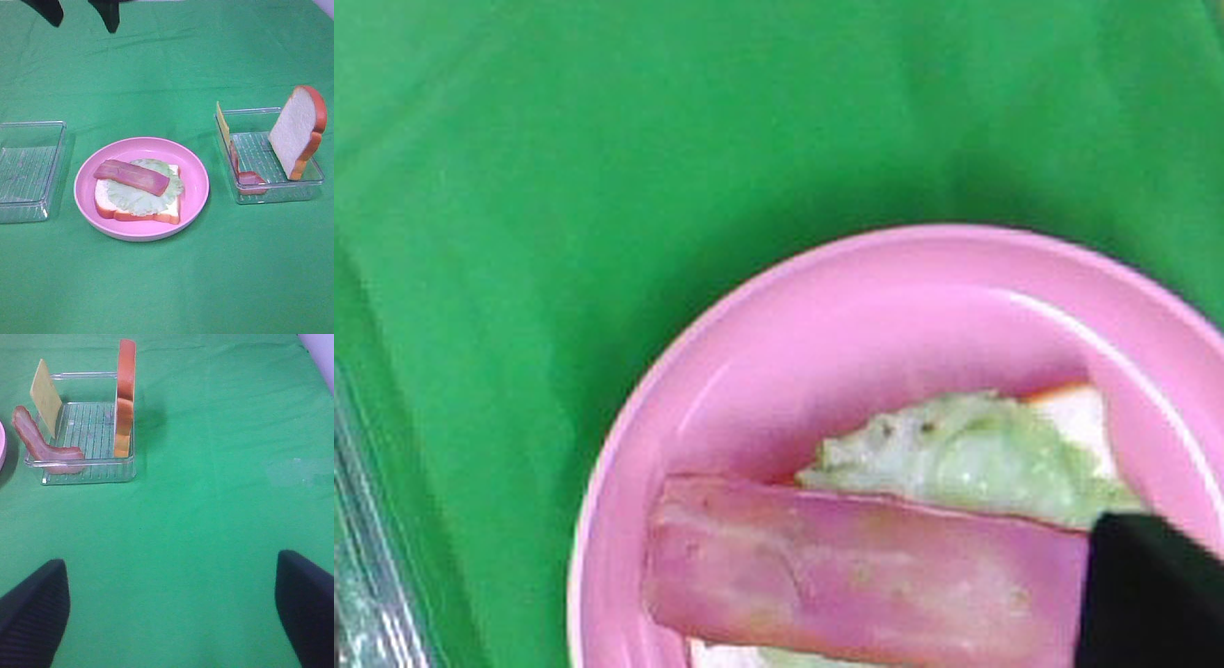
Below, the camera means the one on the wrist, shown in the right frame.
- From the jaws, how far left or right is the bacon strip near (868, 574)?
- About 4.8 centimeters right.
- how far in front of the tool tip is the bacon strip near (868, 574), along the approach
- About 20.6 centimeters along the axis.
